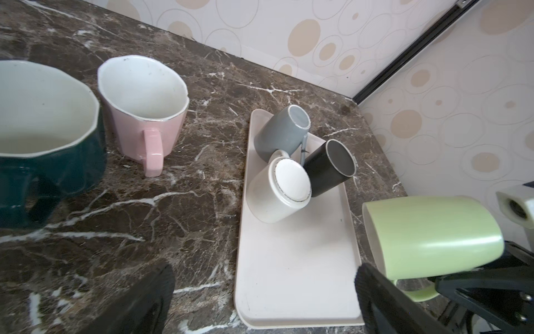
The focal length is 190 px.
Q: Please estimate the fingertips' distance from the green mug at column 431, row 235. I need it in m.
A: 0.19m
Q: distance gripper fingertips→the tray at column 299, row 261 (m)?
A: 0.26m
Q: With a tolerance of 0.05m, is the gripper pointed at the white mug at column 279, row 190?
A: nope
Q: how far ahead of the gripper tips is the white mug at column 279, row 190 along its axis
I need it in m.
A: 0.16m
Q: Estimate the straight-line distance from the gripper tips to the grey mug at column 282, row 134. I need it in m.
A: 0.27m
